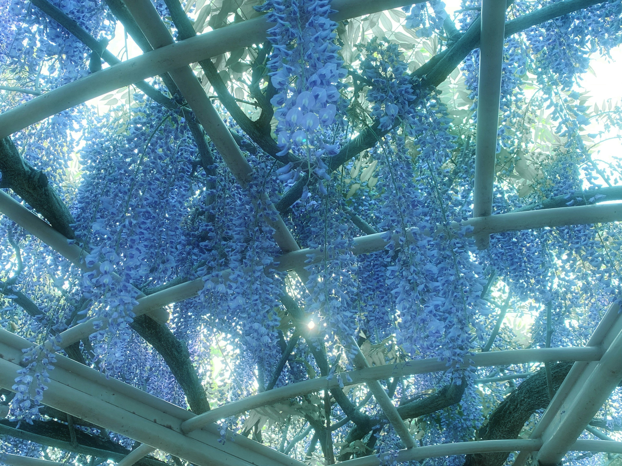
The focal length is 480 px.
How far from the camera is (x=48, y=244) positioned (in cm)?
251

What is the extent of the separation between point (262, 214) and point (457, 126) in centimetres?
168

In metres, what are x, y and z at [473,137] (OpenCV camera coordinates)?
(1.07, -0.63, 3.19)

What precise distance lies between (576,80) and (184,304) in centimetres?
263

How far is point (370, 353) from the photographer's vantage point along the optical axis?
3.37 m

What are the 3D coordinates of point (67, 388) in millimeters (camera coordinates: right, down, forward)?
(-1410, 901, 2803)

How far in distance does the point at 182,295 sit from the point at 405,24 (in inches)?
68.3

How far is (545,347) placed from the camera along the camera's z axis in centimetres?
337

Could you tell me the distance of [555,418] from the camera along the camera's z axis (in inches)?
153

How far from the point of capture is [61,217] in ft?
8.30

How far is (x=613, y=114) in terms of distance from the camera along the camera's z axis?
3533 millimetres

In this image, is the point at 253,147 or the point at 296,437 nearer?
the point at 253,147

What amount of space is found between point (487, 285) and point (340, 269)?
2.18 meters

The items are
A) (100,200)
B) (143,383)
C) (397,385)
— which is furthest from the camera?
(397,385)

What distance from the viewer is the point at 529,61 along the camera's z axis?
122 inches

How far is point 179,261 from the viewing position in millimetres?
2906

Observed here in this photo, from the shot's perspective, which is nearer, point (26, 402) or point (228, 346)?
point (26, 402)

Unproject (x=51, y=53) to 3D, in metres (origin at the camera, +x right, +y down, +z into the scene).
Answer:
(-1.21, -0.84, 2.26)

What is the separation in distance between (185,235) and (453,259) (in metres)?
1.58

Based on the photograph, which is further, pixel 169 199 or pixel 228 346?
pixel 228 346

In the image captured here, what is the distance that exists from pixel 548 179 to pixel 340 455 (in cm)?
295

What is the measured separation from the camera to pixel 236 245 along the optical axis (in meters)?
2.30

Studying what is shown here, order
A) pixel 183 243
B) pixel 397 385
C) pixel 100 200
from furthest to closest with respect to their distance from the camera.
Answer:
pixel 397 385 > pixel 183 243 > pixel 100 200
